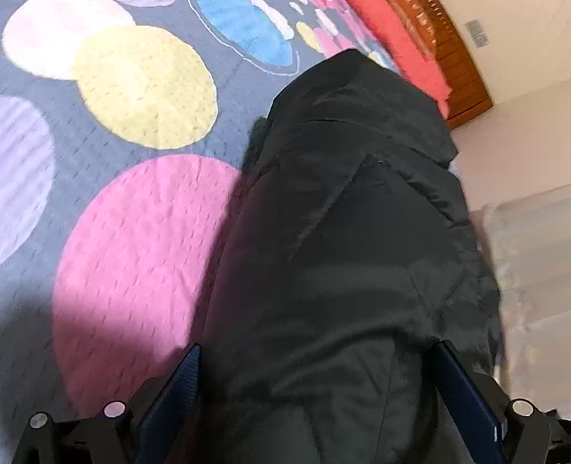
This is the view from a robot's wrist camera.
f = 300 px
[request] The black padded coat seen at (349, 241) and the wooden headboard seen at (459, 59): which one is nearer to the camera? Tell me briefly.
[reply] the black padded coat
[request] Compare the depth of the spotted bedspread seen at (122, 93) and point (421, 39). Which is farther? Tell me briefly.
[reply] Farther: point (421, 39)
[request] So which is further, point (461, 400) or point (369, 200)? Answer in a sentence.
[reply] Point (369, 200) is the more distant one.
[request] From point (369, 200), how far is the black padded coat seen at (349, 241)? Tell me briefly.
[reply] Around 2.2 centimetres.
[request] distance from camera to point (345, 227)? Tell me briefly.
[reply] 10.6 centimetres from the camera.
